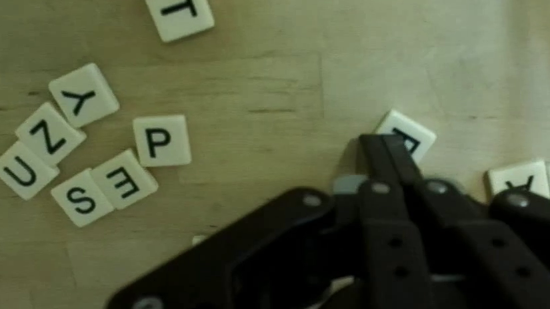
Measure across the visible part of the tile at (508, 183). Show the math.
True size ≈ 2.1 cm
Edge pixels: (487, 186), (547, 178)
Size in pixels = √((547 - 487)² + (186 - 178)²) = 61 px
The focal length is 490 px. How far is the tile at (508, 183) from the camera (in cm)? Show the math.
Distance = focal length · true size / size in pixels = 490 · 2.1 / 61 = 16.9 cm
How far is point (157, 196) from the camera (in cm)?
18.8
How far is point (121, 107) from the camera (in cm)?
17.7
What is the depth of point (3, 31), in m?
0.171
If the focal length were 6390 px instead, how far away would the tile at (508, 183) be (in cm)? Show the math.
Distance = focal length · true size / size in pixels = 6390 · 2.1 / 61 = 220.0 cm
